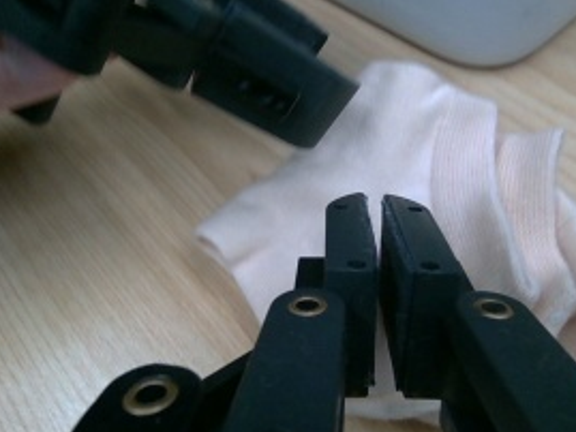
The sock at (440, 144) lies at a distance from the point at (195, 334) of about 85 millimetres.
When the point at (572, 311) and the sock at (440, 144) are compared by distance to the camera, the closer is the point at (572, 311).
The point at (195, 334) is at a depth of 133 millimetres.
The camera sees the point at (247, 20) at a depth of 108 millimetres.
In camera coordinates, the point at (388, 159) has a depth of 124 millimetres.
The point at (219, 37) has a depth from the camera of 109 millimetres.
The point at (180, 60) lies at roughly 105 millimetres from the camera.
